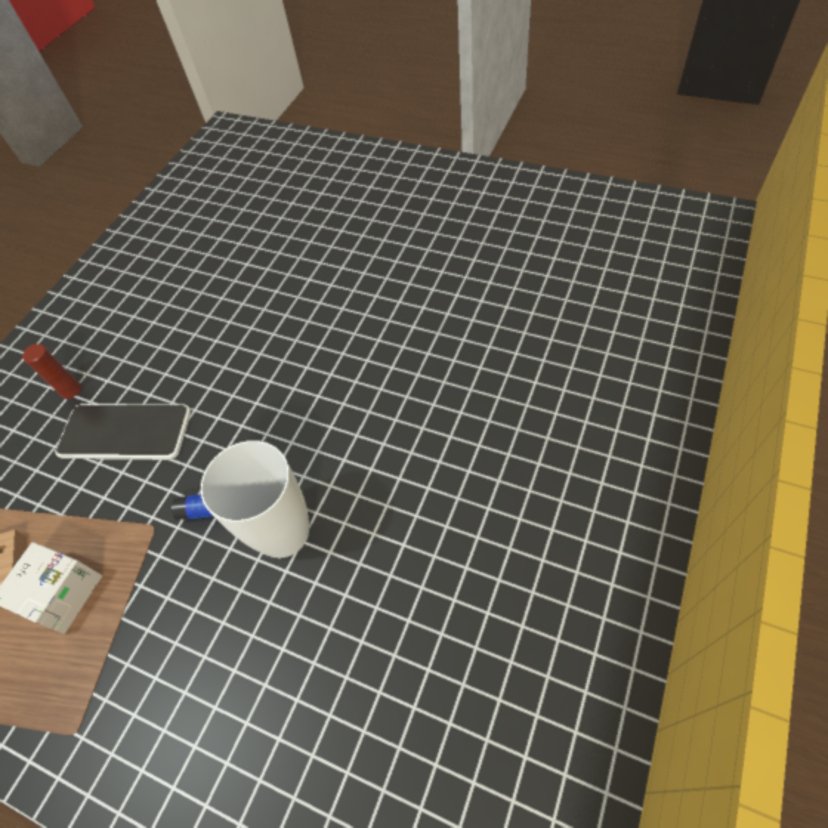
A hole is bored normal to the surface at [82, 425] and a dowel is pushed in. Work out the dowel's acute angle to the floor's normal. around 0°
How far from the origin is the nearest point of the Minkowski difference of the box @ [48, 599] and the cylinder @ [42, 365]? around 22.4 centimetres
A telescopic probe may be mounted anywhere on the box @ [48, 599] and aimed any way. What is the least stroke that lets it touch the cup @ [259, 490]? around 16.0 centimetres
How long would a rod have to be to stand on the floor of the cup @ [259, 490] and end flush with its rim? around 12.8 centimetres
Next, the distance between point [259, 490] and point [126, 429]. around 22.5 centimetres
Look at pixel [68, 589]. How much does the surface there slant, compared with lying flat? around 89°
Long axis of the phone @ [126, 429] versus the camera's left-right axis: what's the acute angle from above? around 4°
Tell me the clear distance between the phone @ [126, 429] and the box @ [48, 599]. around 12.4 centimetres
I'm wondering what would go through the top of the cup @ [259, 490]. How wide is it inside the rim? around 8.0 centimetres
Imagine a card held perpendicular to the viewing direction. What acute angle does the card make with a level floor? around 33°
